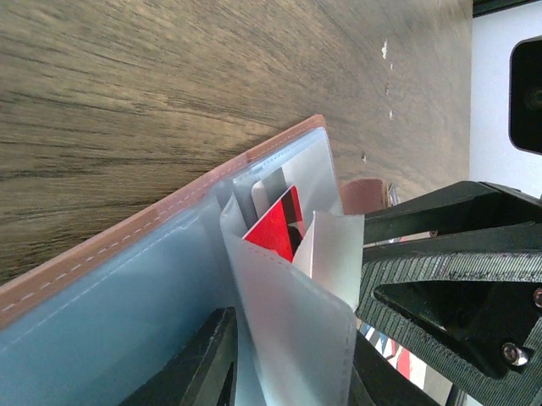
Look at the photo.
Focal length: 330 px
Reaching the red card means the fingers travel 1 mm right, 18 mm up and 23 mm forward.
